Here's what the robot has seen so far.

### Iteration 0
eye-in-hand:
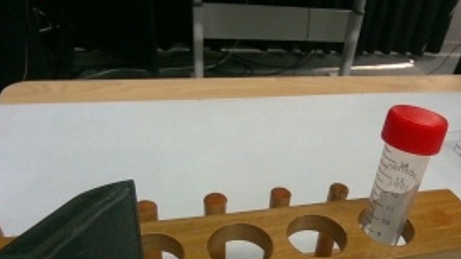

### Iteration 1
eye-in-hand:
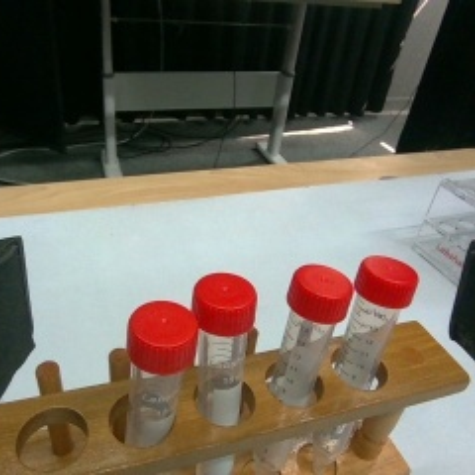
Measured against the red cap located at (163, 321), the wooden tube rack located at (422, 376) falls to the right in the image.
